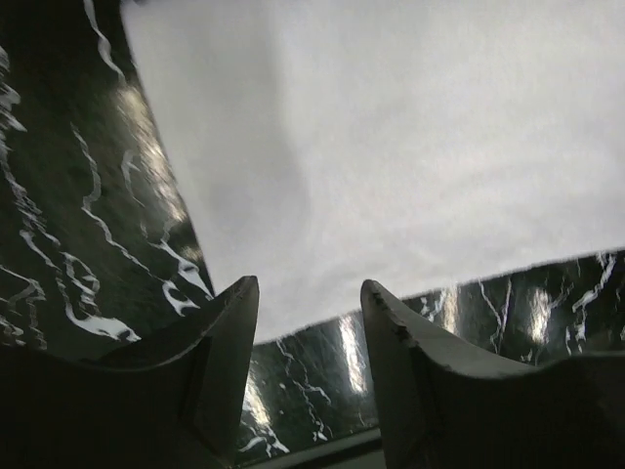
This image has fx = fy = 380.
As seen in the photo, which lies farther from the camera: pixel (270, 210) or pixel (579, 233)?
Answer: pixel (579, 233)
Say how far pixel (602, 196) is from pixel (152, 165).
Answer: 27 centimeters
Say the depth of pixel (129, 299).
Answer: 22 centimeters
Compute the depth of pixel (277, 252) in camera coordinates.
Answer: 22 centimeters
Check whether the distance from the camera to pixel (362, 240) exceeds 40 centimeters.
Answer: no
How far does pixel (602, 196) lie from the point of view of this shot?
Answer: 24 centimeters
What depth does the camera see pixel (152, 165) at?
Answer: 19 centimeters
